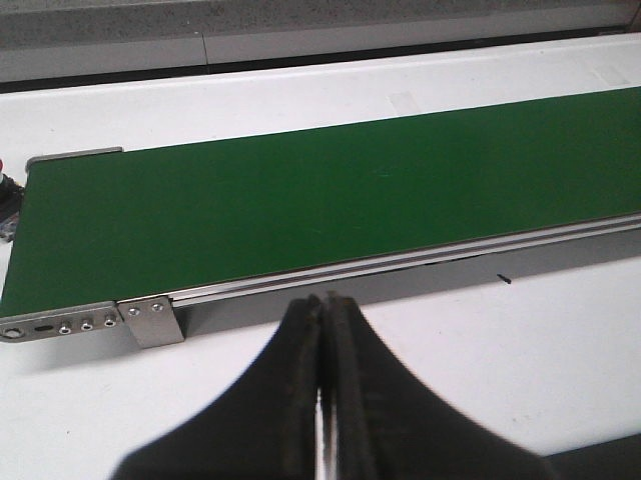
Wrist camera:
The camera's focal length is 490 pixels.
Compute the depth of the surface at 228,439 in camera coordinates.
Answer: Approximately 6.4 centimeters.
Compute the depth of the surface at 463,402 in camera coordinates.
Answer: Approximately 36.8 centimeters.
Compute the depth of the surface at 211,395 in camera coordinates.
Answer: Approximately 36.6 centimeters.
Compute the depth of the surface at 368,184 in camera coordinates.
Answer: Approximately 41.0 centimeters.
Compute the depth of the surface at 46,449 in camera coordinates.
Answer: Approximately 34.0 centimeters.
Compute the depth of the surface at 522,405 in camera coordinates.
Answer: Approximately 36.8 centimeters.
